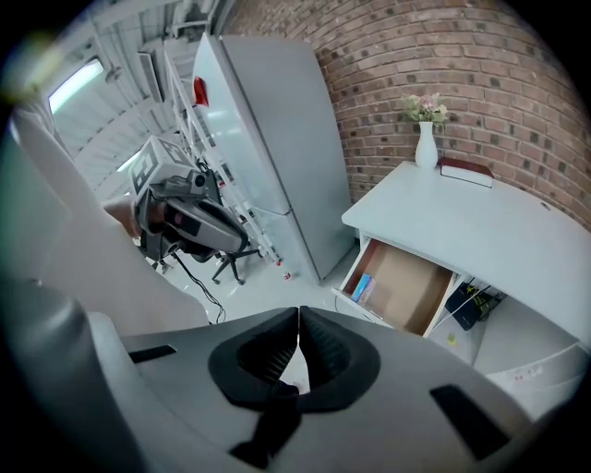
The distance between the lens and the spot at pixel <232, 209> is 1.41 meters.
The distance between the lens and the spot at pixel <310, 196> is 0.79 meters.
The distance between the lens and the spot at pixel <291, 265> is 1.30 meters.
